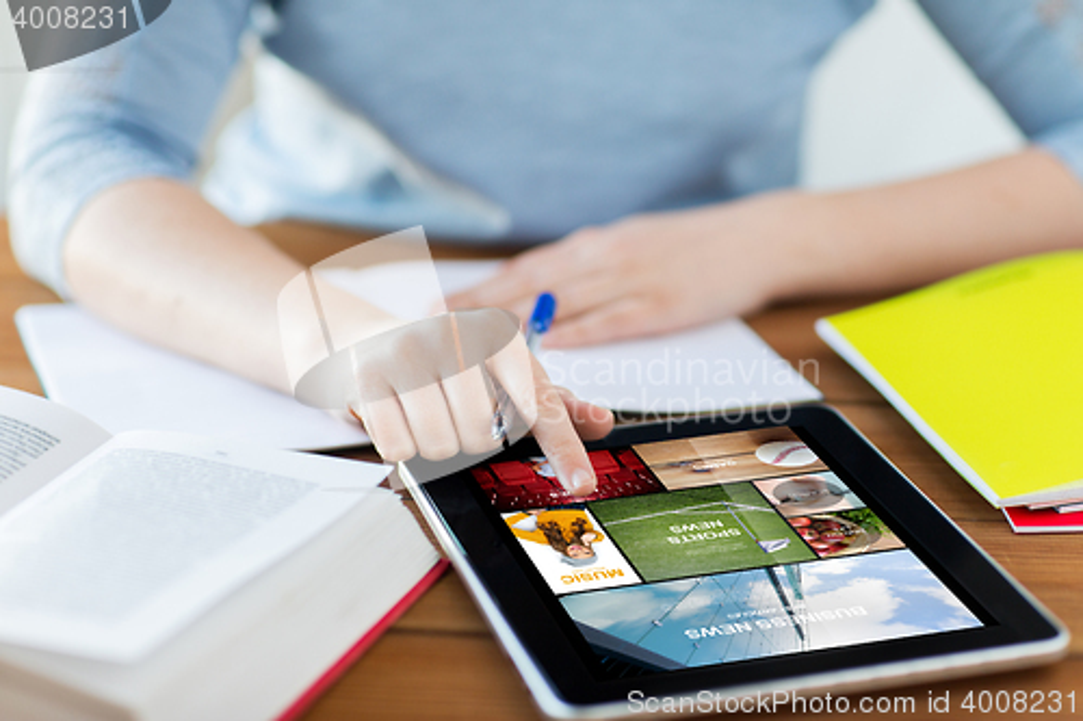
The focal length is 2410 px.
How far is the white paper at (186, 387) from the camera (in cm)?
138.0
